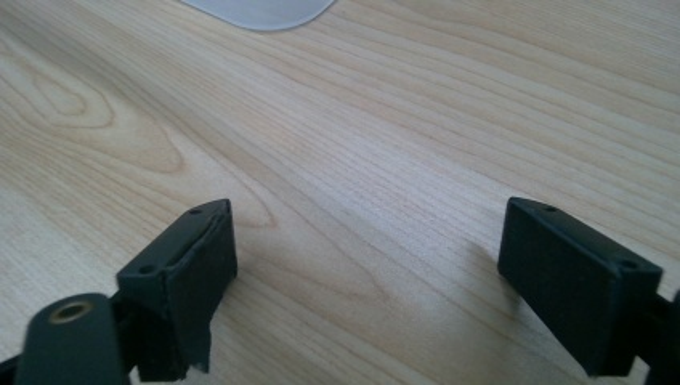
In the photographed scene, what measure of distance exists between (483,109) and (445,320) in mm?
81

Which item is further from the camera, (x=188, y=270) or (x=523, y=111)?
(x=523, y=111)

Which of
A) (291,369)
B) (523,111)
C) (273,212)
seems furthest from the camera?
(523,111)

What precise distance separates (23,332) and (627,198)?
0.189 meters

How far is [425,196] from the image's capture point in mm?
116

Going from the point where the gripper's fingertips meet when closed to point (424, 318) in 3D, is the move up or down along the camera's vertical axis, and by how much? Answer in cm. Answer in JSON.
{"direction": "down", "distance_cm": 2.9}

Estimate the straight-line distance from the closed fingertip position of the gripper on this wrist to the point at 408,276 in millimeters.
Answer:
24

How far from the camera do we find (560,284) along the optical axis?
0.232 ft

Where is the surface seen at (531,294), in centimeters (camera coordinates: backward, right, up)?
(-7.9, 4.4, -2.3)

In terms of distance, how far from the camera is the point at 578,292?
0.218 ft

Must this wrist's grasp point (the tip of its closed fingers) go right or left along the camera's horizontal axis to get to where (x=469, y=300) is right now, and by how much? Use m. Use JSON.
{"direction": "right", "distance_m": 0.029}

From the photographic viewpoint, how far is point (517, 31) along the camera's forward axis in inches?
6.16

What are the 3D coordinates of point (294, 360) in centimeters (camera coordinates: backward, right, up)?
(-9.2, -1.2, -4.4)

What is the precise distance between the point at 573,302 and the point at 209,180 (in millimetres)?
106

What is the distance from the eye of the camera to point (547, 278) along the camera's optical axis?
0.074m

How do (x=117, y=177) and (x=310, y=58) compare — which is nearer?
(x=117, y=177)

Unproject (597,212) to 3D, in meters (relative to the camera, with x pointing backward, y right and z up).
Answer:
(-0.115, 0.086, -0.007)

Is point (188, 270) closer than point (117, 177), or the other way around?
point (188, 270)

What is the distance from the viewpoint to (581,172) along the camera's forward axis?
4.80 inches

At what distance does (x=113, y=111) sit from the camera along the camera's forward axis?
5.21 inches

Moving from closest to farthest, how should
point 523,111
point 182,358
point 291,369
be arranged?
point 182,358
point 291,369
point 523,111

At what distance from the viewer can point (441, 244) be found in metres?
0.108

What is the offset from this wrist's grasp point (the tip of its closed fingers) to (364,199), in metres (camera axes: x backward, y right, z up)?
(-0.003, 0.000, 0.004)

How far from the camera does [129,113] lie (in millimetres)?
132

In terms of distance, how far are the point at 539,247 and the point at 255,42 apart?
0.443 ft

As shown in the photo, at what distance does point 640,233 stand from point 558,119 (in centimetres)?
4.8

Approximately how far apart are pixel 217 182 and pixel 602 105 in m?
0.150
